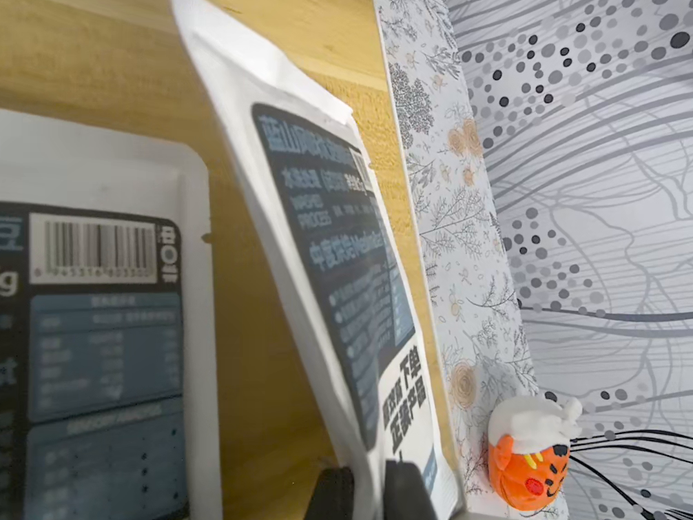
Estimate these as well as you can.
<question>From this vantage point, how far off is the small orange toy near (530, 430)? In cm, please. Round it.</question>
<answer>42</answer>
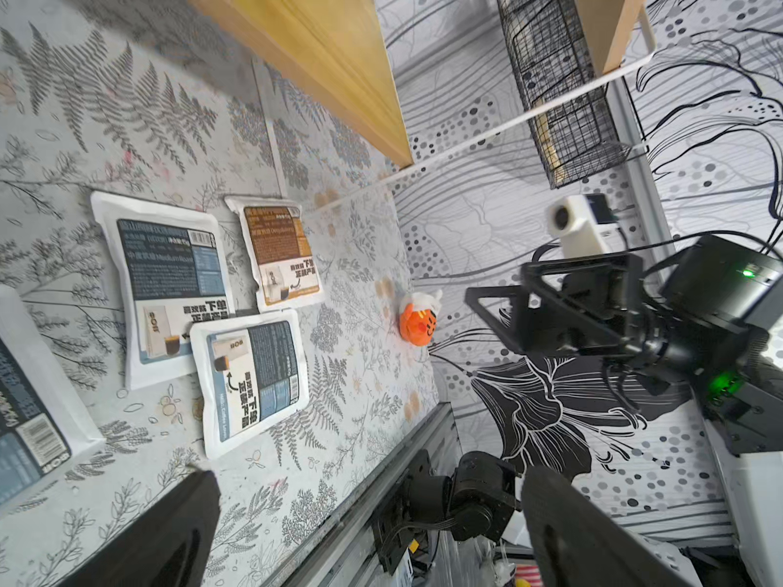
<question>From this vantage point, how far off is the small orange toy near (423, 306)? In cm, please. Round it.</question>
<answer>59</answer>
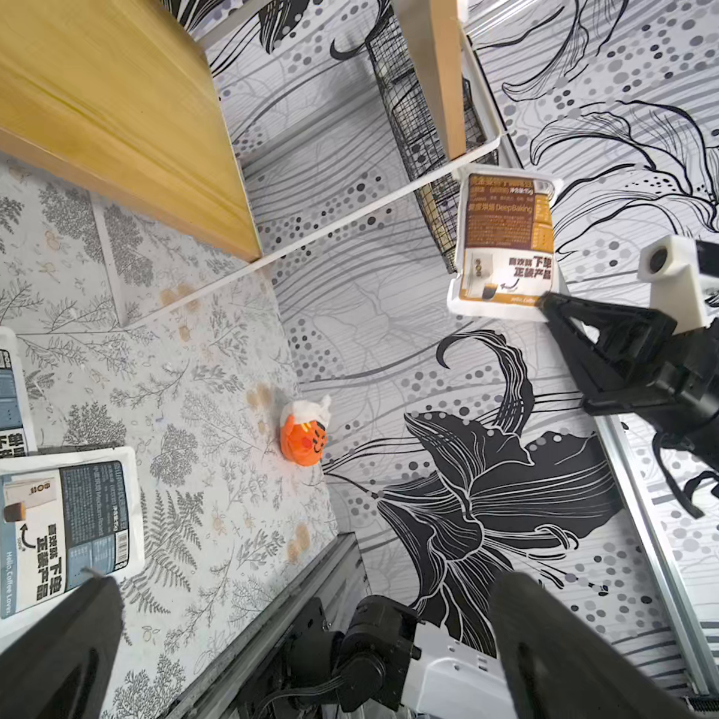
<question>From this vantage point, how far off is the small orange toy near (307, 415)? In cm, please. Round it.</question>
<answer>60</answer>
